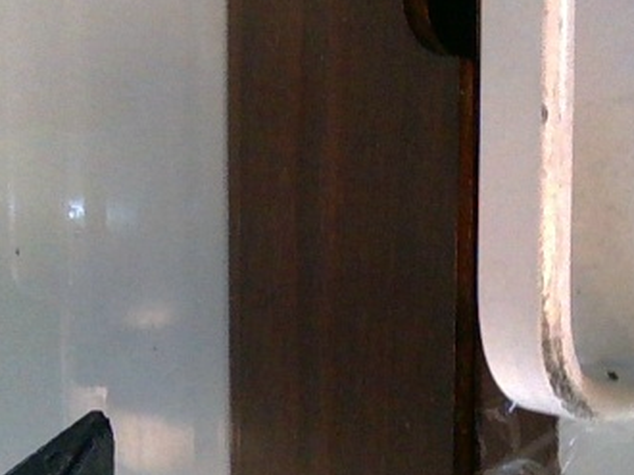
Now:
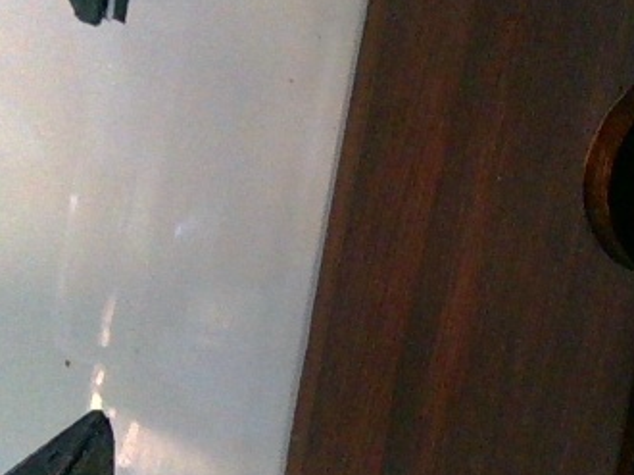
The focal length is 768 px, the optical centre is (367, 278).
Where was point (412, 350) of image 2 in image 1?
[304, 189]
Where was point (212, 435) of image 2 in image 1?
[156, 314]
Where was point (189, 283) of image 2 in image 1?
[110, 180]
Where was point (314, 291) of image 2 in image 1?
[226, 178]
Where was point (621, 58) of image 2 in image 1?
out of view
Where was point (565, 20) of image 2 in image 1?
out of view
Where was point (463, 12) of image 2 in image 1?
out of view
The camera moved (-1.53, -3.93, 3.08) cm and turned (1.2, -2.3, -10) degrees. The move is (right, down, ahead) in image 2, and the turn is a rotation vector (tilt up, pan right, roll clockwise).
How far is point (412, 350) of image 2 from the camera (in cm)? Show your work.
Match in image 1: (304, 189)
Lens distortion: small
Corrected for the turn = (304, 189) rotated by (-1.2, 2.3, 10) degrees = (350, 198)
Shift in y = 198 - 350 = -152 px
Pixels from centre = 198 - 278 = -80 px
Depth = (focal length * move down - pixels from centre * move ahead) / shift = (768 * (-3.93) - (-80) * 3.08) / (-152) = (-3018.24 - (-246.4)) / (-152) = -2771.84 / (-152) = 18.2 cm
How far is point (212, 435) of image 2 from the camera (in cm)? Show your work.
Match in image 1: (156, 314)
Lens distortion: small
Corrected for the turn = (156, 314) rotated by (-1.2, 2.3, 10) degrees = (184, 295)
Shift in y = 295 - 435 = -140 px
Pixels from centre = 295 - 278 = 17 px
Depth = (focal length * move down - pixels from centre * move ahead) / shift = (768 * (-3.93) - 17 * 3.08) / (-140) = (-3018.24 - 52.36) / (-140) = -3070.6 / (-140) = 21.9 cm
